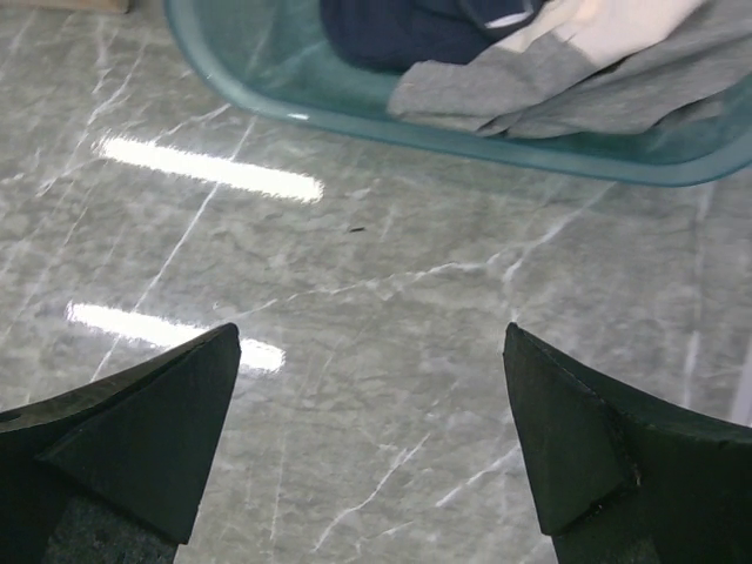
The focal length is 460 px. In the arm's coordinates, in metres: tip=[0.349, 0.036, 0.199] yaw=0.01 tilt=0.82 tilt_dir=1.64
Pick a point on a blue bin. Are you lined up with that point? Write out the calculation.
Blue bin: at (262, 52)
Spot straight below the gripper: (396, 290)
Offset right in the image ≈ -0.098 m
Offset up in the image ≈ 0.172 m
Image right, in the arm's axes = (cos(yaw), sin(yaw)) = (cos(0.01), sin(0.01)) = (1.000, 0.010)
Image up, in the arm's axes = (-sin(yaw), cos(yaw)) = (-0.010, 1.000)
Move = offset right × image right + offset up × image up = -0.098 × (1.000, 0.010) + 0.172 × (-0.010, 1.000) = (-0.100, 0.171) m
Target = tip + move = (0.349, 0.036) + (-0.100, 0.171) = (0.249, 0.207) m
Length of the move = √((-0.100)² + 0.171²) = 0.198 m
Lined up (within 0.02 m)? 0.198 ≥ 0.02, so no
